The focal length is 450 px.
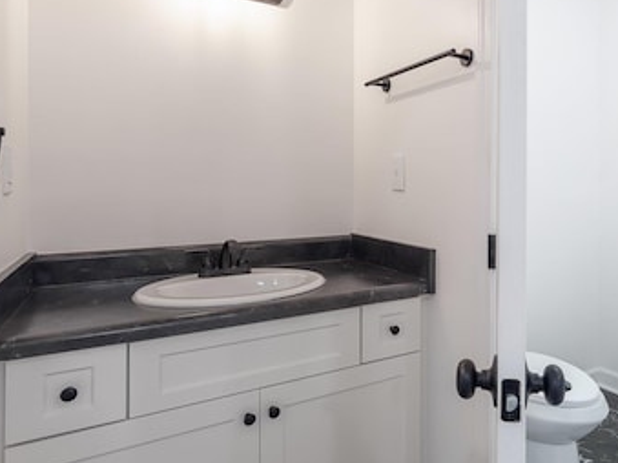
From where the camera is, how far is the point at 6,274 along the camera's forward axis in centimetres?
123

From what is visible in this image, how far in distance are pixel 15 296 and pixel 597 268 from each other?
8.71 feet

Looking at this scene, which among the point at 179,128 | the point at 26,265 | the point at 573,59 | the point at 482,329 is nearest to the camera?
the point at 482,329

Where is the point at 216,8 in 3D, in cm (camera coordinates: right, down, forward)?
(-31, -82, 171)

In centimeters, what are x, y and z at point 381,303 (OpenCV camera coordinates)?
(24, 22, 137)

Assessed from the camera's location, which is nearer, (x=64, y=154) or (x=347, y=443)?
(x=347, y=443)

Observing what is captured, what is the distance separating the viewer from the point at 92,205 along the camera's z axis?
1.64 meters

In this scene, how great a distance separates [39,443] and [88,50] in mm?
1146

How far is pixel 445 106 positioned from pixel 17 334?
1.19 meters

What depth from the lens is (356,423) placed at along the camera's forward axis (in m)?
1.35

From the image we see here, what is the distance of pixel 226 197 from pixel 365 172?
21.5 inches

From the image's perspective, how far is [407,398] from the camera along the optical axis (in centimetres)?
142

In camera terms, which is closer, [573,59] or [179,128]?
[179,128]

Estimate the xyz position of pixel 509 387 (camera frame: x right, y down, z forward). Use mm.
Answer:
(321, 247, 657)

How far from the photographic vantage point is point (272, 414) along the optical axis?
4.10 feet

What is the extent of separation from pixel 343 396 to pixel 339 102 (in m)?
1.18

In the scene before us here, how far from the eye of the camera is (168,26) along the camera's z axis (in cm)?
167

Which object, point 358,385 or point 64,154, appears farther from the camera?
point 64,154

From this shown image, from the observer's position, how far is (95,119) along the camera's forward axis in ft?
5.33

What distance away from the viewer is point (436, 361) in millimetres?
1394

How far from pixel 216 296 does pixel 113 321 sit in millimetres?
451

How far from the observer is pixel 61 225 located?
1.60m

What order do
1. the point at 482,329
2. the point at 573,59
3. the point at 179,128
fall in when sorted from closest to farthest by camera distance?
the point at 482,329 → the point at 179,128 → the point at 573,59
